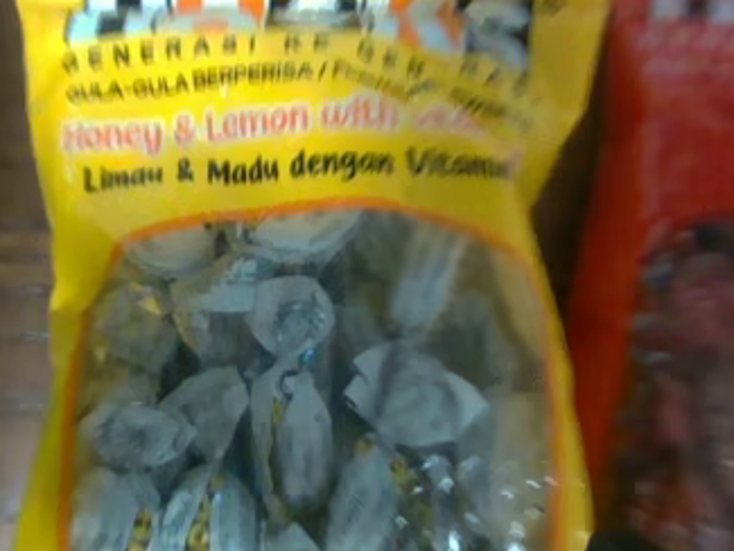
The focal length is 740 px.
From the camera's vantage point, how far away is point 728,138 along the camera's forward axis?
145mm

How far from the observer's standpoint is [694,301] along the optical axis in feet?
0.458

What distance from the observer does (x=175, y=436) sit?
11.5cm

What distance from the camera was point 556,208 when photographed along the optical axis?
0.162m

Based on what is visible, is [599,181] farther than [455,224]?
Yes

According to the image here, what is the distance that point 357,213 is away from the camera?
0.409 ft

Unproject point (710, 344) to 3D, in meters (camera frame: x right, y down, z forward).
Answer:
(0.060, 0.012, 0.138)

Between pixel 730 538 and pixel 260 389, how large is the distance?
8.6 centimetres

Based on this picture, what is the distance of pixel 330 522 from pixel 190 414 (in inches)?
1.12

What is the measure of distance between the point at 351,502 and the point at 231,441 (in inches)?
0.85

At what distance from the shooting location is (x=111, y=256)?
0.122 m

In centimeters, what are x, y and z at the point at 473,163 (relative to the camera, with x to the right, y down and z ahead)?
(1.7, -1.9, 13.0)

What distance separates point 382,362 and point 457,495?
0.024m

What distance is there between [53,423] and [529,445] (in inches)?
3.09

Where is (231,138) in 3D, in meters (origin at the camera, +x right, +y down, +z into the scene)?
(-0.024, -0.024, 0.126)

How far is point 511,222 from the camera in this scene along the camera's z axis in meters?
0.130

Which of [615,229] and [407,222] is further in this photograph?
[615,229]

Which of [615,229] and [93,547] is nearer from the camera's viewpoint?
[93,547]

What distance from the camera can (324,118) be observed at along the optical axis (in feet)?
0.417

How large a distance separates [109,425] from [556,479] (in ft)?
0.241

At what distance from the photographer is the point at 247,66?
0.129 metres
